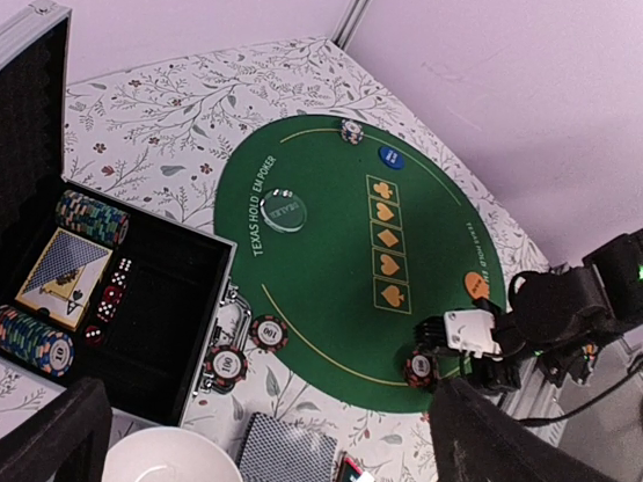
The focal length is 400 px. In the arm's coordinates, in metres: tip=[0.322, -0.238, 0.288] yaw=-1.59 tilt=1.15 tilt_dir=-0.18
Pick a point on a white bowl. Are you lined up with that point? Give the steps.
White bowl: pixel (158, 458)
Spot straight below the gripper: (173, 445)
Gap right in the picture ≈ -0.011 m
Gap up in the picture ≈ -0.012 m
Picture right, in the arm's axes = (cos(yaw), sin(yaw)) = (cos(-1.59), sin(-1.59)) = (-0.019, -1.000)
Picture up, in the arm's axes = (-sin(yaw), cos(yaw)) = (1.000, -0.019)
Move = gap right · picture right + gap up · picture up = -0.011 · (-0.019, -1.000) + (-0.012) · (1.000, -0.019) = (-0.012, 0.011) m
Target = tip + move = (0.322, -0.238) + (-0.012, 0.011) = (0.310, -0.227) m
Length of the move = √((-0.012)² + 0.011²) = 0.016 m
Lined up (within 0.02 m)? 0.016 < 0.02, so yes
